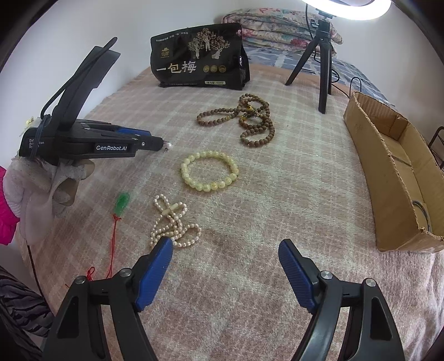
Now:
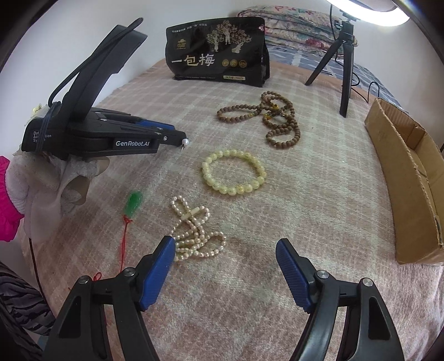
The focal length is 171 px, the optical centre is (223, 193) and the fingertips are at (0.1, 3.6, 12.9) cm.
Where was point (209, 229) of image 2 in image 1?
[186, 222]
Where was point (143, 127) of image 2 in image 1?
[121, 134]
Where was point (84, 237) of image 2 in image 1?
[79, 237]
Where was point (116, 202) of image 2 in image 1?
[107, 203]
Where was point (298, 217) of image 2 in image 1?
[268, 209]
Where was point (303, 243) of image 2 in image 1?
[274, 232]
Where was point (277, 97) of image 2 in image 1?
[253, 99]
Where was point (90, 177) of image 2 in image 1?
[77, 179]
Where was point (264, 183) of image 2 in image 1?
[236, 179]
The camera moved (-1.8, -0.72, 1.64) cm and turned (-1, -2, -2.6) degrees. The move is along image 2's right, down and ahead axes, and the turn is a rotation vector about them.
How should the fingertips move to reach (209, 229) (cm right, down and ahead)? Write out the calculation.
In image 1: (186, 222)
Lens distortion: small
Without the rotation = (186, 222) rotated by (1, 2, 2.6) degrees = (191, 217)
Shift in x = 191 - 209 = -18 px
Pixels from centre = 191 - 223 = -32 px
Depth = (focal length * move right - pixels from centre * move ahead) / shift = (171 * (-1.8) - (-32) * 1.64) / (-18) = (-307.8 - (-52.48)) / (-18) = -255.32 / (-18) = 14.2 cm
Right of the camera = (x - centre x) * depth / focal length = (209 - 223) * 14.2 / 171 = -1.2 cm
Down from the camera = (y - centre y) * depth / focal length = (229 - 193) * 14.2 / 171 = 3.0 cm
From the fingertips = (right, down, depth) - fingertips = (-1.2, 3.0, 14.2) - (0.1, 3.6, 12.9) = (-1.3, -0.6, 1.3) cm
Between the fingers? maybe
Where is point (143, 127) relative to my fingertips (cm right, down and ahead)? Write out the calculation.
In image 1: (121, 134)
Lens distortion: large, but it has little effect on this depth
Without the rotation = (121, 134) rotated by (1, 2, 2.6) degrees = (131, 127)
Shift in x = 131 - 143 = -12 px
Pixels from centre = 131 - 223 = -92 px
Depth = (focal length * move right - pixels from centre * move ahead) / shift = (171 * (-1.8) - (-92) * 1.64) / (-12) = (-307.8 - (-150.88)) / (-12) = -156.92 / (-12) = 13.1 cm
Right of the camera ≈ -7.1 cm
Down from the camera ≈ -5.7 cm
From the fingertips = (right, down, depth) - fingertips = (-7.1, -5.7, 13.1) - (0.1, 3.6, 12.9) = (-7.2, -9.3, 0.2) cm
Between the fingers? no
